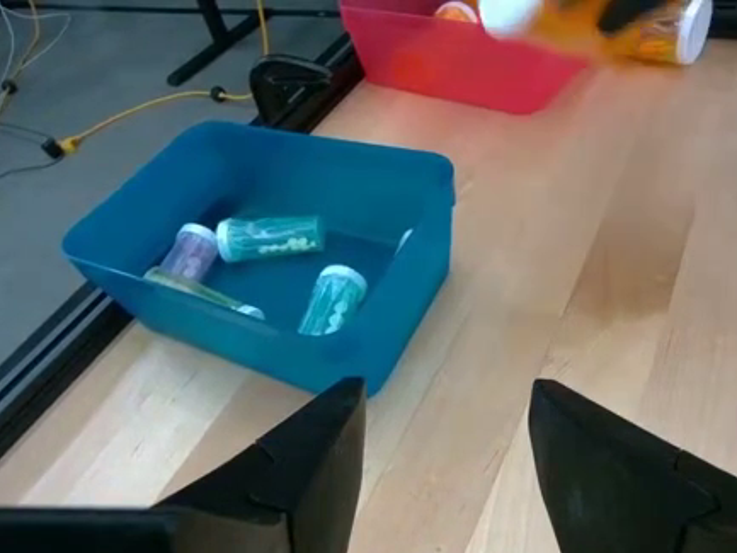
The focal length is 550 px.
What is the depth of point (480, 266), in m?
0.323
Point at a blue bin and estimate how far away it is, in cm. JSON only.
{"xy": [276, 271], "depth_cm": 34.7}
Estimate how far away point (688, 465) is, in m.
0.070
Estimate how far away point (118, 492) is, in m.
0.267
